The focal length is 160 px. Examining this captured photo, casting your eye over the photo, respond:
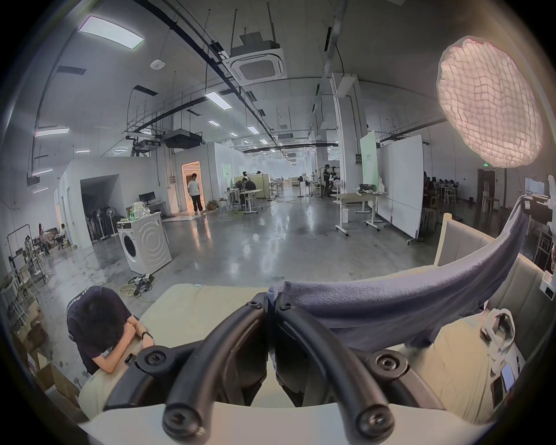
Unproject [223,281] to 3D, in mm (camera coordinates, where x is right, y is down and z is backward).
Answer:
(-654, 701, -1850)

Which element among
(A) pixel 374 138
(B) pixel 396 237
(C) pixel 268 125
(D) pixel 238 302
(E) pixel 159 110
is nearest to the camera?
(D) pixel 238 302

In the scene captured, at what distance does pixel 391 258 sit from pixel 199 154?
296.15 inches

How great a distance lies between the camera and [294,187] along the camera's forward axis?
6.724 metres

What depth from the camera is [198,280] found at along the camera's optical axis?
1883 mm

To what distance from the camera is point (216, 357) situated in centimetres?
4.7

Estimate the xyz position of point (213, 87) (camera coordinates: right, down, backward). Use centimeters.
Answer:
(-171.1, -359.6, -315.1)

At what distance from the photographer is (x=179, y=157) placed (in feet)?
20.511

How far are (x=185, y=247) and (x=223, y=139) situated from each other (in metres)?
5.696

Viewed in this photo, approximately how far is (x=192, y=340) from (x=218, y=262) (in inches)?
73.44

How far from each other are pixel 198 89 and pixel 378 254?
5571mm

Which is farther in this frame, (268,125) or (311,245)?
(268,125)

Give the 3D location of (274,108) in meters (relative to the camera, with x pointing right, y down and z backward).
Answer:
(-0.155, -4.876, -5.902)

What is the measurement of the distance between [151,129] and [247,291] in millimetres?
7239

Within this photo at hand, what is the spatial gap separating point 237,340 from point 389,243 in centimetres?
295.5

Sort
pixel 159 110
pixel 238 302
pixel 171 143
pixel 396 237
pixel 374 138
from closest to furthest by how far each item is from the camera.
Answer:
pixel 238 302 < pixel 396 237 < pixel 374 138 < pixel 159 110 < pixel 171 143

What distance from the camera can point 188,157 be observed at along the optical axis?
6.276 meters

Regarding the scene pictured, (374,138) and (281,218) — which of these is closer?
(374,138)

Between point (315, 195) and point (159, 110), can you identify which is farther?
point (315, 195)

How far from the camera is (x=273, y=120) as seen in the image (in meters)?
6.441

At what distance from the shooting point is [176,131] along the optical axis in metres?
4.768

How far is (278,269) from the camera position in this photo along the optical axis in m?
2.055

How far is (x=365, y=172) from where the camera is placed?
388.1 centimetres
